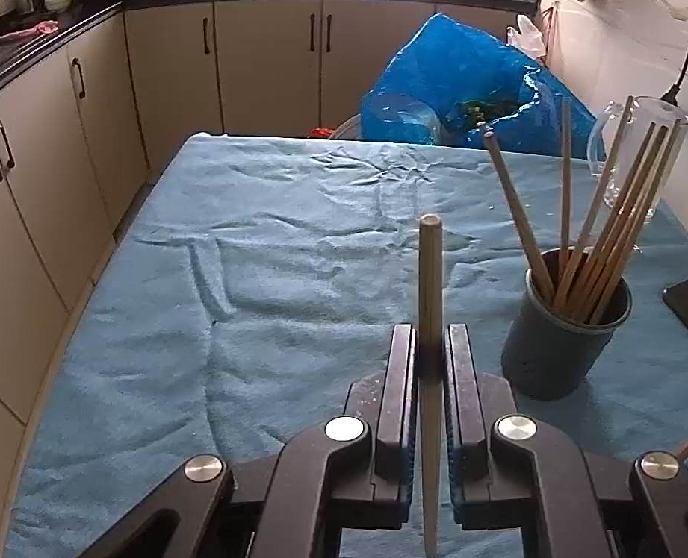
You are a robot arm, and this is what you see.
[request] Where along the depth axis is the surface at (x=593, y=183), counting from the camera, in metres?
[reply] 0.571 metres.
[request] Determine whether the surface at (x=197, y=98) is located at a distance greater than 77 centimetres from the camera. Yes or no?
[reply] Yes.
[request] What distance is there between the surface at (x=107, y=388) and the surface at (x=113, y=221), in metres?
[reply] 1.356 metres.
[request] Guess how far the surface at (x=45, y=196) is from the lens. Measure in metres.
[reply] 1.068 metres.
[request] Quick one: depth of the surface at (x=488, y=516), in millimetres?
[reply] 65 millimetres.
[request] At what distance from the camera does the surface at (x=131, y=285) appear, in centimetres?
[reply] 42.7 centimetres.
